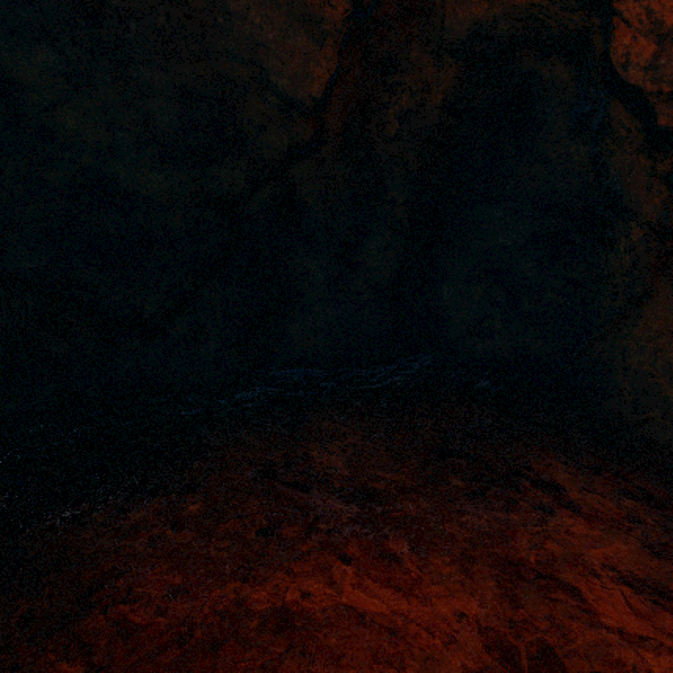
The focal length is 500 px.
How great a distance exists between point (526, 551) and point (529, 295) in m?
3.29

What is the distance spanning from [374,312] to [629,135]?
7.93ft

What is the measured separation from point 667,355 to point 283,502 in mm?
2966

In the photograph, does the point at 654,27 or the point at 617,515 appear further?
the point at 654,27

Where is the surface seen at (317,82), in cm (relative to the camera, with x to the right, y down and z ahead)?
(-19, -205, 420)

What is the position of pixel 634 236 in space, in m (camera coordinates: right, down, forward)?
(2.21, -0.74, 4.17)

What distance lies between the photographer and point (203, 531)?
229cm

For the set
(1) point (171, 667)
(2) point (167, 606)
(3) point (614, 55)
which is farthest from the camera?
(3) point (614, 55)

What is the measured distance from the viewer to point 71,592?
188cm

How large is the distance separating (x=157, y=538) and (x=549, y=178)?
4.57 metres

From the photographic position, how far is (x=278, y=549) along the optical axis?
7.26ft

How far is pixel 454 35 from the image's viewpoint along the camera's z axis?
14.3 ft

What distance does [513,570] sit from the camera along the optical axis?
233cm

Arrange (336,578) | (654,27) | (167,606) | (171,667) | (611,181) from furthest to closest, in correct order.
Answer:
(611,181)
(654,27)
(336,578)
(167,606)
(171,667)

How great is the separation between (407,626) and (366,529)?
0.58 metres

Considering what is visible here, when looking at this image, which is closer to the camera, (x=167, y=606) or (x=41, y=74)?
(x=167, y=606)

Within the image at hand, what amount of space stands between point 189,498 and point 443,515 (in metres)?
1.35

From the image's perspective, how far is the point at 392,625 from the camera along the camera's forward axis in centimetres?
188

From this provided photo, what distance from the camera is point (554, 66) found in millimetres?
4653

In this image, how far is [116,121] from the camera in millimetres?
4276

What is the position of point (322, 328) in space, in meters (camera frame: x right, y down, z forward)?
(-0.18, -0.06, 5.10)

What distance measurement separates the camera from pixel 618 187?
4.26 m

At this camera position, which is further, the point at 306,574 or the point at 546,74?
the point at 546,74
